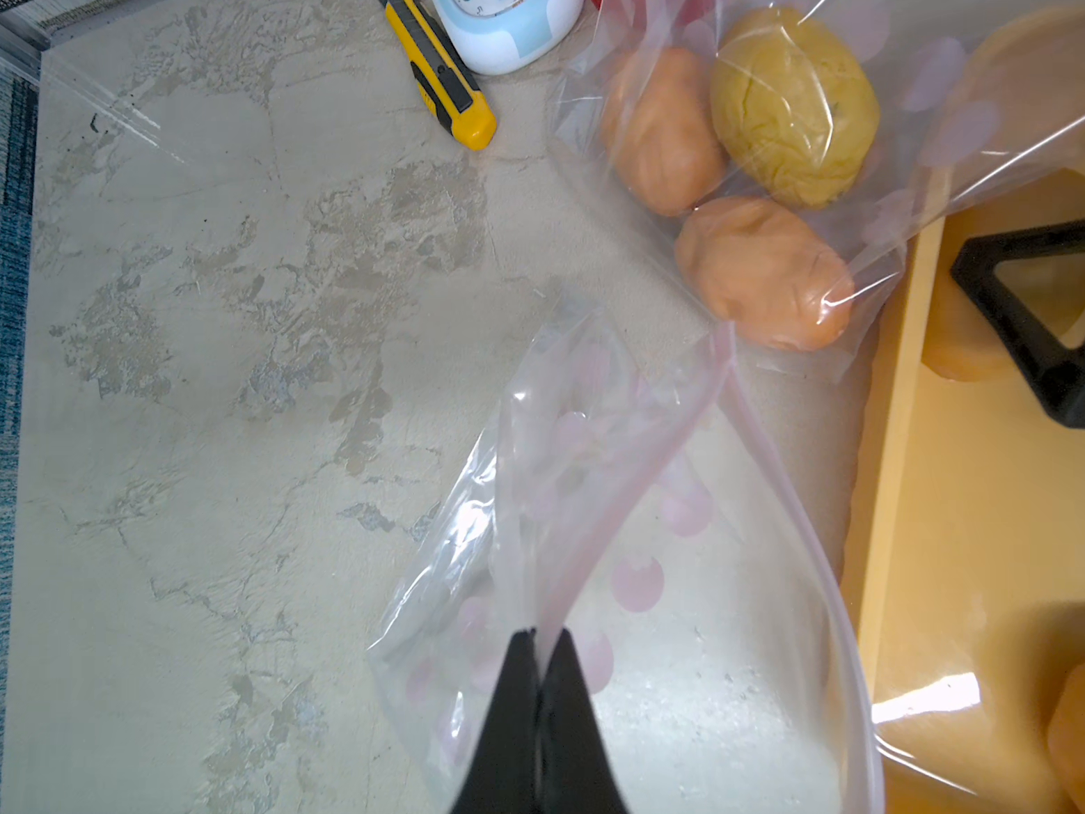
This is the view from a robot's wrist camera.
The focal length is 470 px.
Input: Is the rough yellow potato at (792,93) farther from the right or left edge of the photo? Return JSON.
Output: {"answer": "left"}
Input: Turn this picture through a half turn: is the rough yellow potato then on the right or left of it? Return JSON.
Output: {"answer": "left"}
